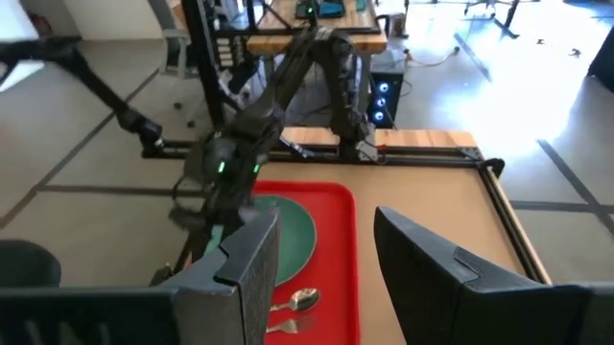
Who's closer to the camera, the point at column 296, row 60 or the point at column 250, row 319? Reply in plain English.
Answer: I'd say the point at column 250, row 319.
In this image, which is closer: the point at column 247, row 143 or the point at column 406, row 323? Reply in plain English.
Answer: The point at column 406, row 323 is the nearer one.
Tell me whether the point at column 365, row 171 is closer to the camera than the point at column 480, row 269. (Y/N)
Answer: N
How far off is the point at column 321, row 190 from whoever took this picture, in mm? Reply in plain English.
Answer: It's 800 millimeters away.
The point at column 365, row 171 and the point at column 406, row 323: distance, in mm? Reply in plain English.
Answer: They're about 804 millimeters apart.
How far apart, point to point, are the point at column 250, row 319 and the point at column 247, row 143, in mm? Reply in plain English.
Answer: roughly 437 millimeters
